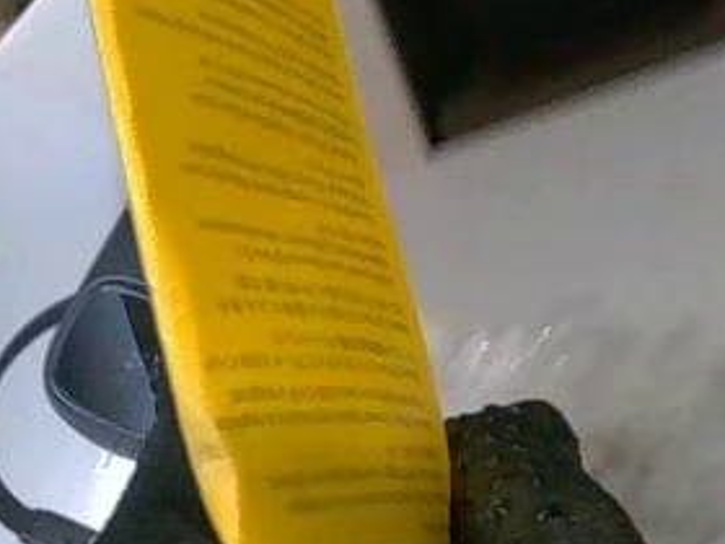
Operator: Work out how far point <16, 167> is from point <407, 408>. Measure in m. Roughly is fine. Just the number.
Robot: 0.07
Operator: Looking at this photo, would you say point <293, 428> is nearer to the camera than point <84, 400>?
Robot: yes
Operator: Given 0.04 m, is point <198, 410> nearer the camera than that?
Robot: no
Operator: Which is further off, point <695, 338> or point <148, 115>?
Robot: point <695, 338>
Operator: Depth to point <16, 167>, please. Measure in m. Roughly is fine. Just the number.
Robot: 0.13
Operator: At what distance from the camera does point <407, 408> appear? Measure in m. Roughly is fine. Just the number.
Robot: 0.08
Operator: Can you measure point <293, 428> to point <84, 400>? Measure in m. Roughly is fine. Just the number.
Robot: 0.06
